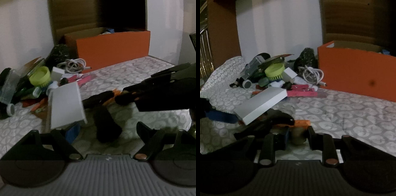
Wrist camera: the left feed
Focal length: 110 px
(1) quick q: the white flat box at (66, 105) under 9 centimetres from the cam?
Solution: No
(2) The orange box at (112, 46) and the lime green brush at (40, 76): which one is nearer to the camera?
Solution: lime green brush
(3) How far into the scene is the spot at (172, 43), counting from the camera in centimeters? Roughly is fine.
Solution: 85
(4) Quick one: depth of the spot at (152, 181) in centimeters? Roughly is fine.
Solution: 4
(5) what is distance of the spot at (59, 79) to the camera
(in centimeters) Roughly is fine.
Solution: 26
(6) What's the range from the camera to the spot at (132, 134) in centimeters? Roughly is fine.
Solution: 16
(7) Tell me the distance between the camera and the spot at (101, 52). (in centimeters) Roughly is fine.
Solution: 31
